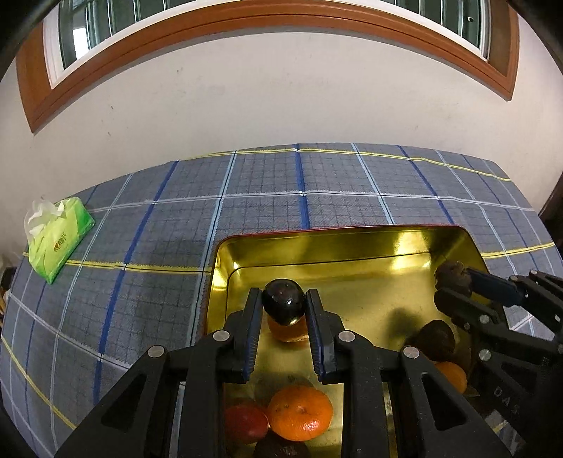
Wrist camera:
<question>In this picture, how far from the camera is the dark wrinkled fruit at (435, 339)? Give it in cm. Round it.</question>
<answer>~12 cm</answer>
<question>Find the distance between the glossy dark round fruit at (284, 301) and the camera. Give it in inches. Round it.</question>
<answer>~4 in</answer>
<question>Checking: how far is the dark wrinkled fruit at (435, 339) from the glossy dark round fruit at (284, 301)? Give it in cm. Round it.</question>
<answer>~13 cm</answer>
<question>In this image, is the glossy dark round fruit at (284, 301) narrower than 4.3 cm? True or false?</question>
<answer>True</answer>
